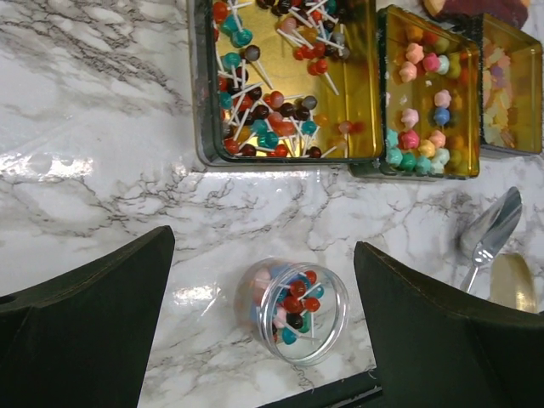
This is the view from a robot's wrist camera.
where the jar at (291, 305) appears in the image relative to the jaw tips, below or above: below
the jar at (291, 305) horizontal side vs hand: right
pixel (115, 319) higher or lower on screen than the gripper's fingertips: lower
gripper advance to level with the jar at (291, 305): 4 centimetres
